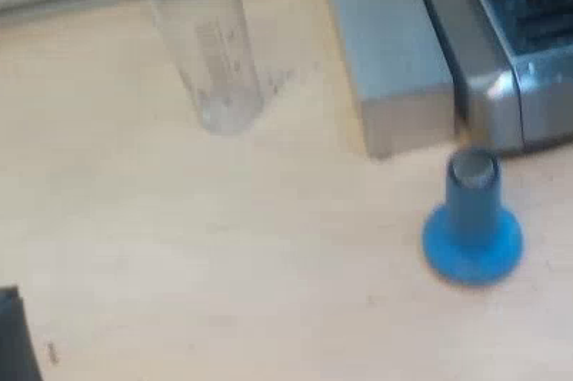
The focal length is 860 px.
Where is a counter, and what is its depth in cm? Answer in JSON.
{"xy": [196, 334], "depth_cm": 43.9}
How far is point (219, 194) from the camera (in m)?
0.494
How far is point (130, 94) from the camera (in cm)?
55.6
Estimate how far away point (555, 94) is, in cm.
44.7
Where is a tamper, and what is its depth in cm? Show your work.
Position in the image: (472, 231)
Opposite edges: (429, 217), (515, 217)
Span in pixels = 515 - 429 = 86 px
Physical span ≈ 4.3 cm
Depth = focal length · physical span / span in pixels = 860 · 4.3 / 86 = 43.0 cm
